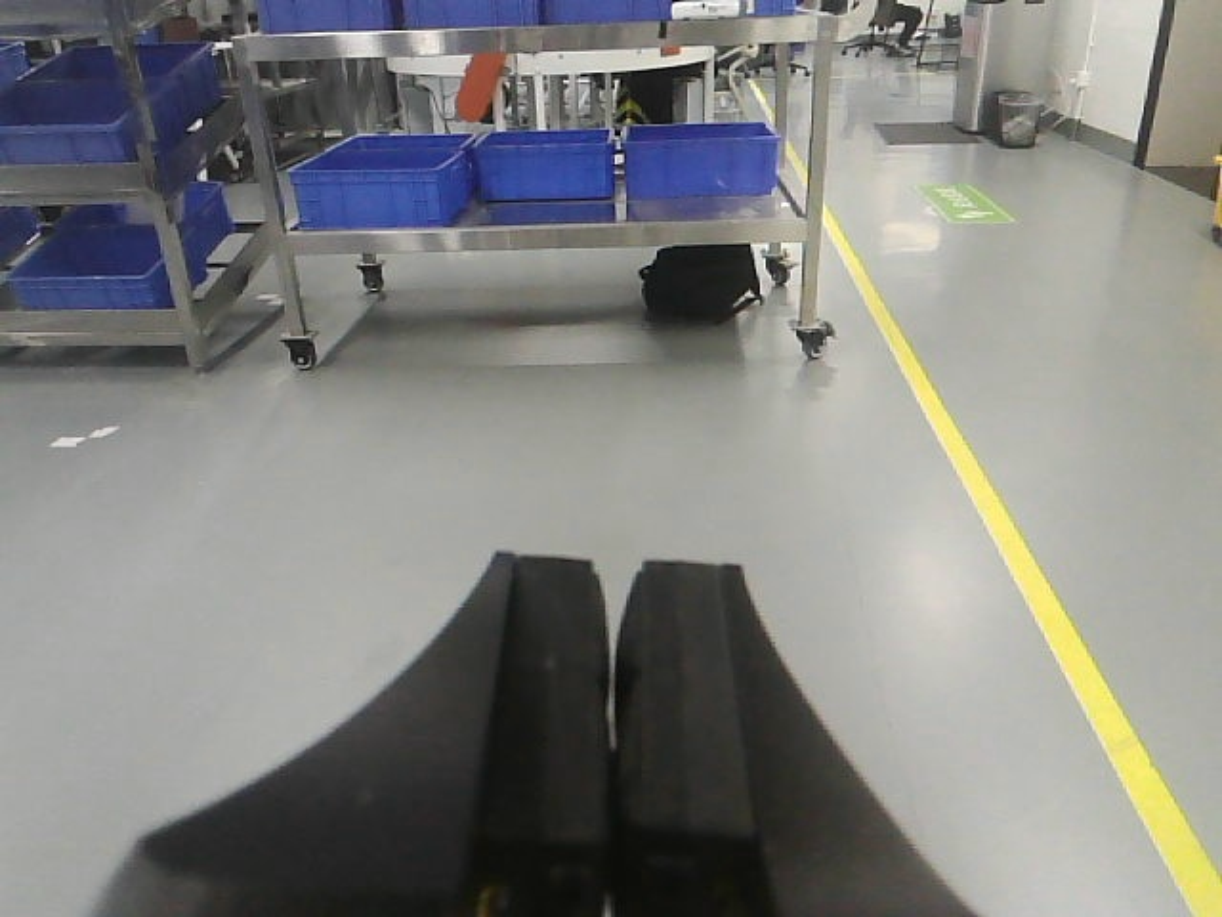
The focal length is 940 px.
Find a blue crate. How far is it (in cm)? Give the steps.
Location: (673, 161)
Edge pixels: (627, 162), (778, 158)
Apparent span = sqrt((778 - 627)^2 + (162 - 158)^2) = 151 px
Real span ≈ 43.6 cm
Distance from the camera = focal length * real span / apparent span = 940 * 43.6 / 151 = 271.4 cm
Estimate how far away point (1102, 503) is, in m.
1.857
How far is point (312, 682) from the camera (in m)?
1.482
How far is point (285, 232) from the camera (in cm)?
253.4
